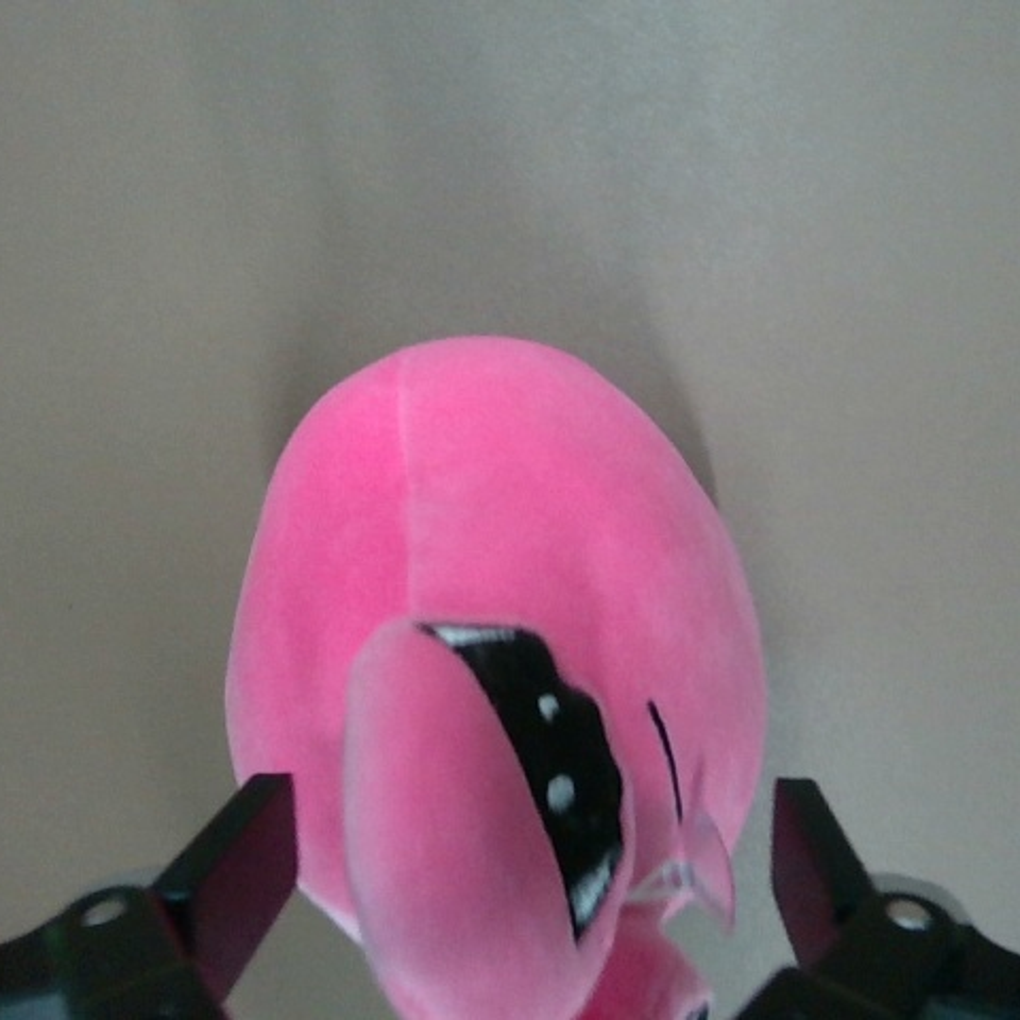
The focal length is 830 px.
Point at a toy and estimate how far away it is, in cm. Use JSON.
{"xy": [477, 553], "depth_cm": 16.4}
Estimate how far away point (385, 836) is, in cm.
13.9
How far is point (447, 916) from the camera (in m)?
0.137
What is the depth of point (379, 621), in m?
0.162
